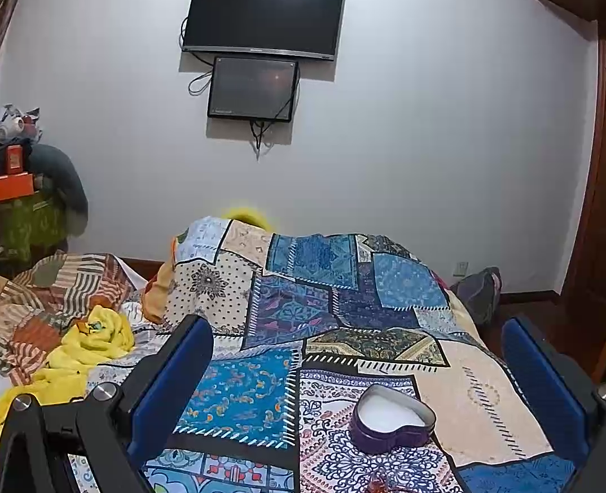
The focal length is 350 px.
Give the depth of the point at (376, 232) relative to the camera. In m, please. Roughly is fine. 1.76 m
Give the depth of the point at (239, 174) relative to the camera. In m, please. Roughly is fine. 1.63 m
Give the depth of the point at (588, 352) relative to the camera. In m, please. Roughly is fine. 1.39 m
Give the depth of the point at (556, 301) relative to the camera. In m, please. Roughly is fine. 1.90 m
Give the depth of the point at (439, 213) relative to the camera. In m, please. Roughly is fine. 1.75 m
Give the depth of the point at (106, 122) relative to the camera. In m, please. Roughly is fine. 1.50 m
